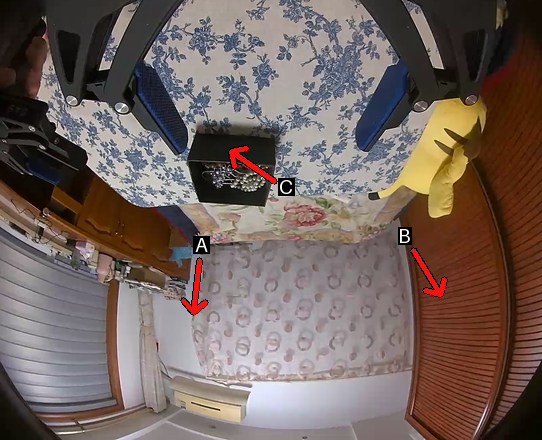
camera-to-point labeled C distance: 0.289 m
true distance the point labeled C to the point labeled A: 2.254 m
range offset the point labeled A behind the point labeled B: 1.305 m
